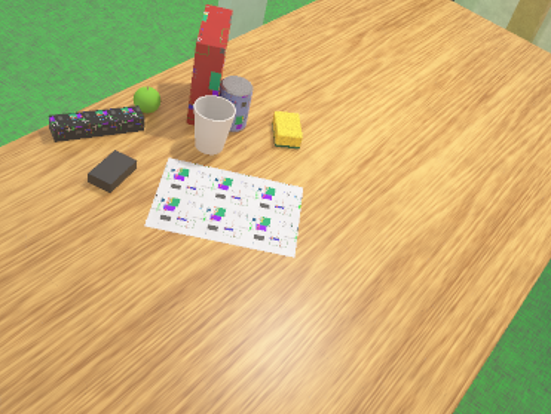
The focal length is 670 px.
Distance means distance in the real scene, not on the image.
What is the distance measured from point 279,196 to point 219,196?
0.432 feet

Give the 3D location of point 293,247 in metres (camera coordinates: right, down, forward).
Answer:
(0.036, 0.080, 1.346)

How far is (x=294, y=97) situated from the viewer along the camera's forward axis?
1720mm

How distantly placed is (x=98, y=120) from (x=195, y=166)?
222mm

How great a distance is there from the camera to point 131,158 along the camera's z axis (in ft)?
4.603

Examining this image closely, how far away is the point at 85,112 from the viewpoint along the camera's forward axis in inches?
57.50

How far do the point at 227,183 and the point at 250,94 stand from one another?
0.216m

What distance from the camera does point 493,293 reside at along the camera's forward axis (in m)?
1.360

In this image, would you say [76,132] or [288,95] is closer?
[76,132]

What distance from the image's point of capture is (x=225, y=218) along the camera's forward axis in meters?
1.366

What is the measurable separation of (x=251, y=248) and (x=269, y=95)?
1.725ft

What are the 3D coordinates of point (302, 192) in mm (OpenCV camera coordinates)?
(59, -33, 1468)

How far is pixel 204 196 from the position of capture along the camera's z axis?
1.400 m

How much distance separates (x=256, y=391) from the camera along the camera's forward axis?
1100mm

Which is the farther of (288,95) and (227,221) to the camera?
(288,95)

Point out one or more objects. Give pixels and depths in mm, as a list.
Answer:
- box [210, 55]: 1430 mm
- can [238, 98]: 1499 mm
- cup [208, 129]: 1437 mm

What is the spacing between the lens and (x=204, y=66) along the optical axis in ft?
4.751
